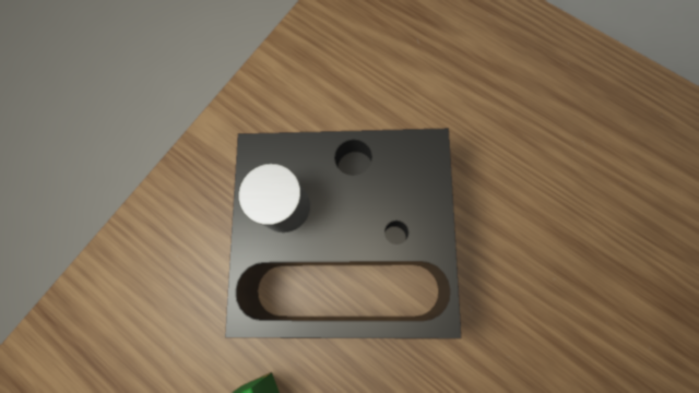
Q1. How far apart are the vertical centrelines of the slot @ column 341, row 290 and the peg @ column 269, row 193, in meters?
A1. 0.068

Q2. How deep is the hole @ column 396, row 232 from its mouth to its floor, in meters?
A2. 0.031

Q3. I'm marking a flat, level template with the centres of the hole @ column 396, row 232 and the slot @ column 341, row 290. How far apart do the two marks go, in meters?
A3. 0.052

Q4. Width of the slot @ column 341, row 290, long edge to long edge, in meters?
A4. 0.038

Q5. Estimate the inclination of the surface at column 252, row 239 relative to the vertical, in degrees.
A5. 90

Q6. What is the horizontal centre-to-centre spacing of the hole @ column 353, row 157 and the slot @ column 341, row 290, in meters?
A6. 0.090

